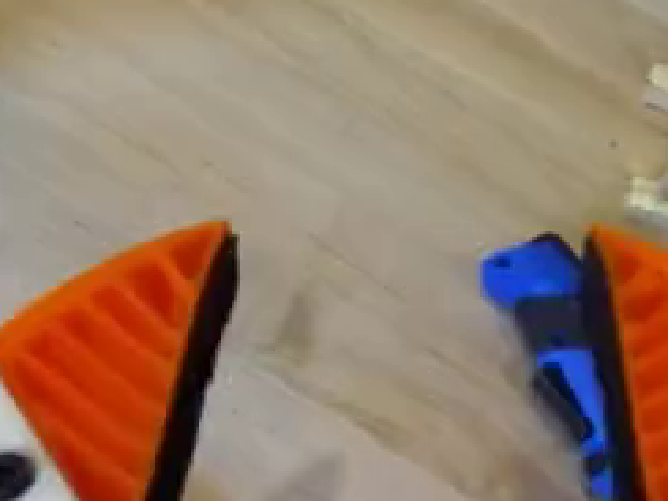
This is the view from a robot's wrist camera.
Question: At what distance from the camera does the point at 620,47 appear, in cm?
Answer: 52.1 cm

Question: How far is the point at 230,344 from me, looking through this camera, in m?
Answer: 0.447 m

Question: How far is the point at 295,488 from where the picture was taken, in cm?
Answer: 42.4 cm

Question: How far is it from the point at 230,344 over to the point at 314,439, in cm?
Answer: 5.7 cm

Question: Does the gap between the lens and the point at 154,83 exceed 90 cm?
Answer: no

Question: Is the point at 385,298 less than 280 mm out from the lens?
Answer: no

